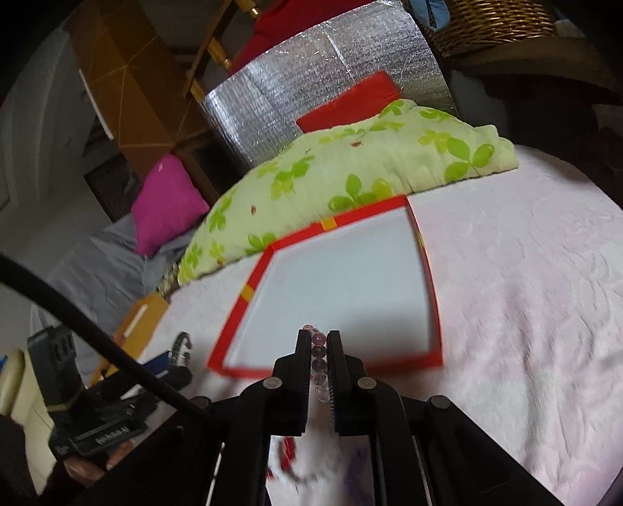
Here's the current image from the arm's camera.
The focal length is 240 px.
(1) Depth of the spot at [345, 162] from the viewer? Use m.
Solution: Maybe 0.397 metres.
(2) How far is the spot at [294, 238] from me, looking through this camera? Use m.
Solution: 0.435 metres from the camera.
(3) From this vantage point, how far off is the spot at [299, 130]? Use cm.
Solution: Approximately 89.0 centimetres.
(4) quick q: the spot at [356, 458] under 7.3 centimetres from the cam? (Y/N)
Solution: N
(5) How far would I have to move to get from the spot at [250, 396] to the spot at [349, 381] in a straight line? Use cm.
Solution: Straight line: 3.7 centimetres.
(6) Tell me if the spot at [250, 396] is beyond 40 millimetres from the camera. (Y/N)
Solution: Y
